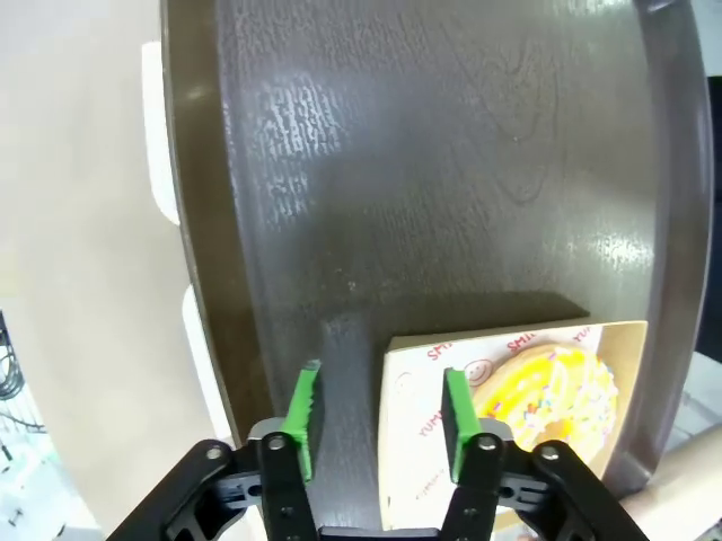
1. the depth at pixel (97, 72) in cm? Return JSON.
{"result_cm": 30.5}
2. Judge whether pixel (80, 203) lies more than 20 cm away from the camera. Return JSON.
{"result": true}
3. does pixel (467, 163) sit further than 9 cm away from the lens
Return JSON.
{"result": true}
